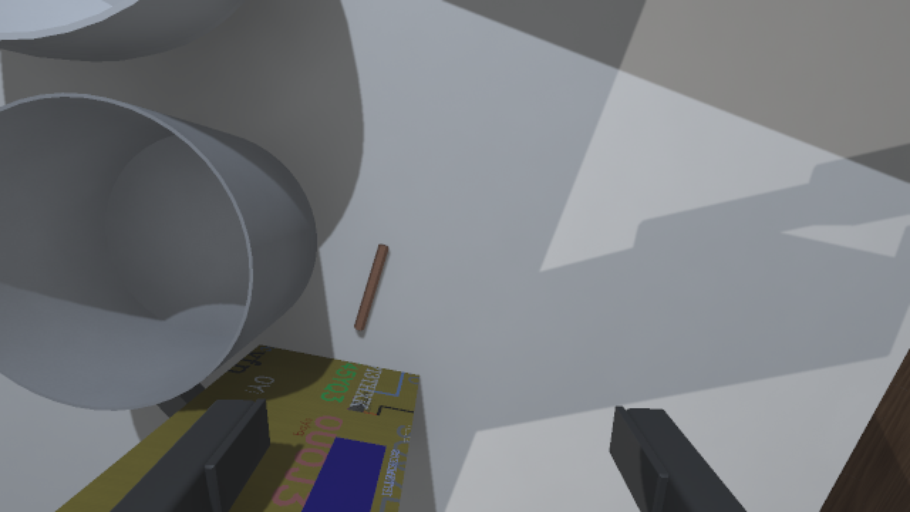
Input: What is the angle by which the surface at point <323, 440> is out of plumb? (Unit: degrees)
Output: About 0°
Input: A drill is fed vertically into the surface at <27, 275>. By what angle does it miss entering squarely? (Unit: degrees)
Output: About 89°
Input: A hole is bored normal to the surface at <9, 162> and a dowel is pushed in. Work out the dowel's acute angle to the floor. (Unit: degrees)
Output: About 1°
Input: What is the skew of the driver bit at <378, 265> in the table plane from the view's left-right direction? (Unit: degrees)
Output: About 72°
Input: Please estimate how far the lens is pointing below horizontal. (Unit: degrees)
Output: About 81°
